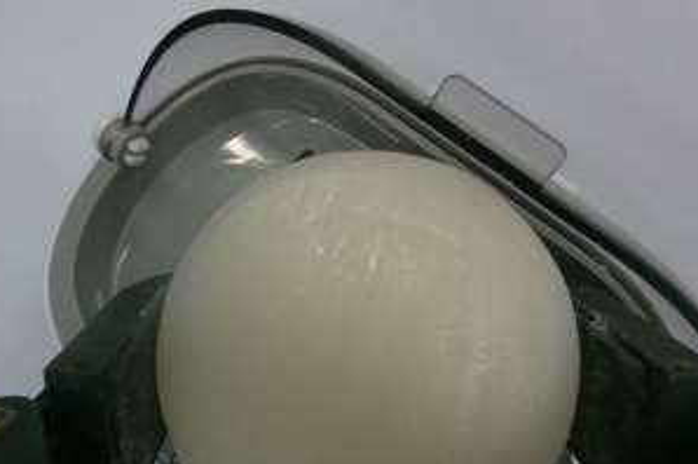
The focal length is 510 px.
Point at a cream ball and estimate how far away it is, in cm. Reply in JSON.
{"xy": [361, 362], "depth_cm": 7.1}
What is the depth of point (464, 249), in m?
0.073
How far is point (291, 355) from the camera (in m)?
0.073
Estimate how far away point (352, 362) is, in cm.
7.1
